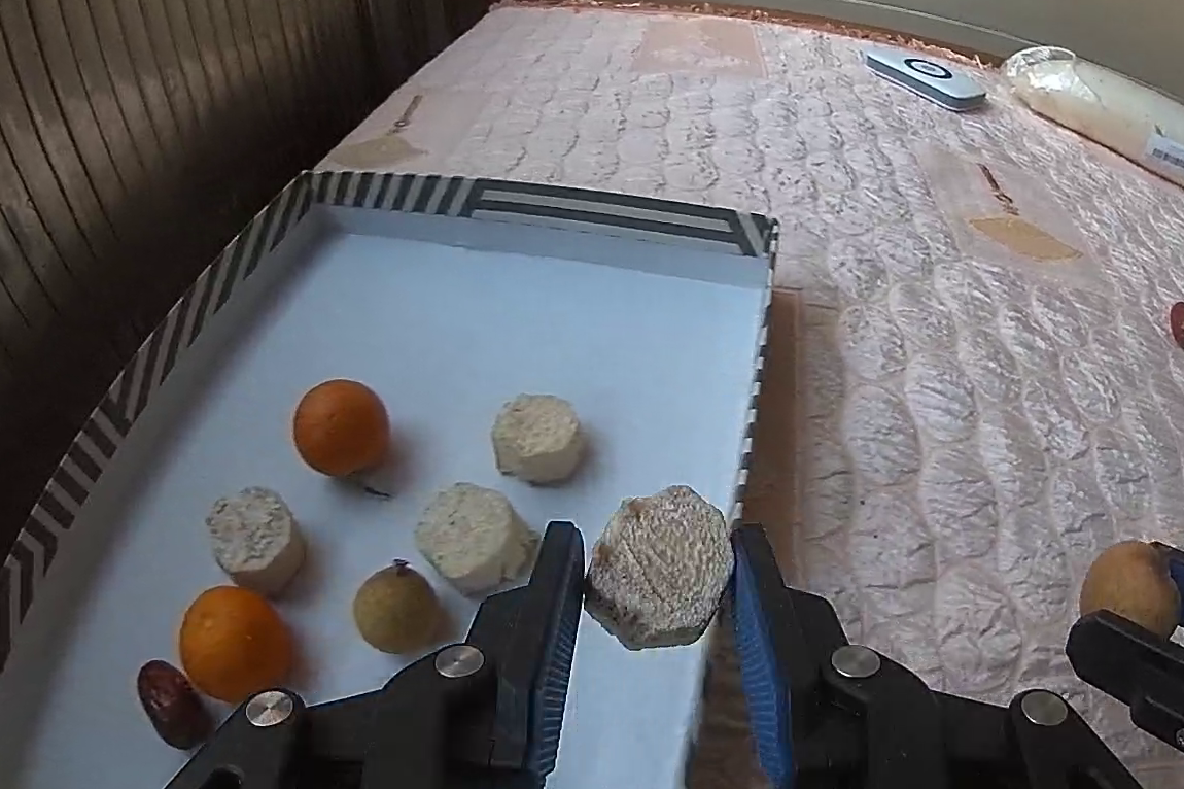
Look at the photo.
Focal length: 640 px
To grasp the pale rough chunk seen at [662, 559], what opening width is needed?
Options: 25.4 centimeters | 2.4 centimeters | 5.3 centimeters | 11.6 centimeters
Answer:
2.4 centimeters
If I'm looking through this camera, how far away is the plastic bag seen at [1091, 99]?
Options: 38.6 centimeters | 20.9 centimeters
Answer:
38.6 centimeters
